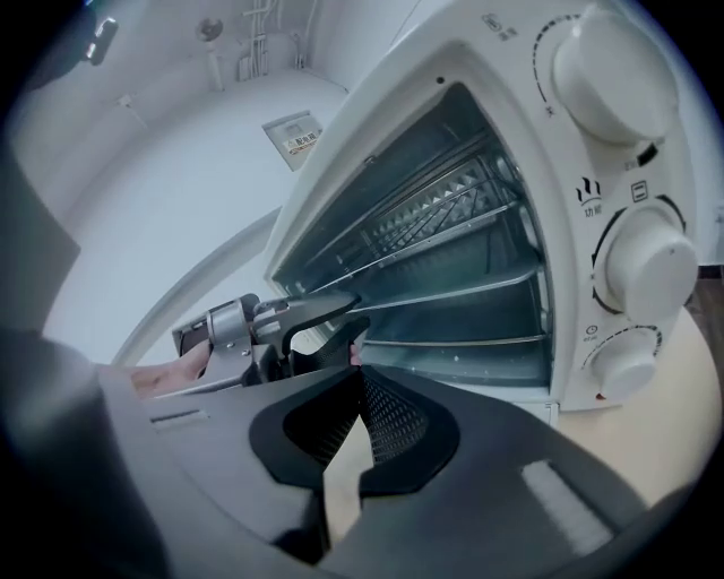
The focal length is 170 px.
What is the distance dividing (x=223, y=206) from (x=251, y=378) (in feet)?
4.37

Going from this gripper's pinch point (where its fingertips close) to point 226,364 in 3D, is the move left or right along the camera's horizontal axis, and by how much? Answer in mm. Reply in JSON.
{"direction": "left", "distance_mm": 71}

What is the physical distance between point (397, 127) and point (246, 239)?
4.460 feet

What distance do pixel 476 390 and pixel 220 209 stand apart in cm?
144.1

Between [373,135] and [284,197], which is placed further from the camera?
[284,197]

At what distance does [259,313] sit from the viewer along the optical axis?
140 mm

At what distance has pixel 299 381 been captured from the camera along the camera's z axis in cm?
7.7

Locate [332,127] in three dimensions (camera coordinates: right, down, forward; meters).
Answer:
(-0.016, -0.079, 0.066)

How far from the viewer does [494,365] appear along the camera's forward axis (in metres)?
0.14

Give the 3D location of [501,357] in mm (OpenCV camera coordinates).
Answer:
(143, 75, 142)

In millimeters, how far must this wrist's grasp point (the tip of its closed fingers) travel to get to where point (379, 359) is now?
177

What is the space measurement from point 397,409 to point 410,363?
0.17 metres

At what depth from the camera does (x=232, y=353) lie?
86 mm

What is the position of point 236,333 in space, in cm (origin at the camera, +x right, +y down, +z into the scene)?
(-8.8, 3.3, 10.1)

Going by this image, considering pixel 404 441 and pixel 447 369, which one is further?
pixel 447 369

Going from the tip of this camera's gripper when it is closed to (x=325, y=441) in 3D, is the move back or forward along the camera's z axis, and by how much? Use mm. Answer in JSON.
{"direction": "back", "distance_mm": 35}

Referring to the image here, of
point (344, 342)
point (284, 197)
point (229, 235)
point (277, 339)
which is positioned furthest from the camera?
point (284, 197)

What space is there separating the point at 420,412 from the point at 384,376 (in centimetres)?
3.2

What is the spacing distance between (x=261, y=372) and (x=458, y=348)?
0.685ft

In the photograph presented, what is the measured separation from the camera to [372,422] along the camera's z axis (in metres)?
0.09

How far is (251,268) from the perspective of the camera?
109.7 centimetres

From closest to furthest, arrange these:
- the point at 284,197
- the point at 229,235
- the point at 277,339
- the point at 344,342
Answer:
the point at 277,339
the point at 344,342
the point at 229,235
the point at 284,197

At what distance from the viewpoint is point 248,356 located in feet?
0.28

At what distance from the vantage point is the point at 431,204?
0.28m

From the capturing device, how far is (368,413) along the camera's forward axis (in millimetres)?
91

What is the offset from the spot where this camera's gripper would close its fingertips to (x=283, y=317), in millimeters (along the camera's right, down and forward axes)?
(-62, -26, 30)

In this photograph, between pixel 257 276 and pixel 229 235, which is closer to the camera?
pixel 229 235
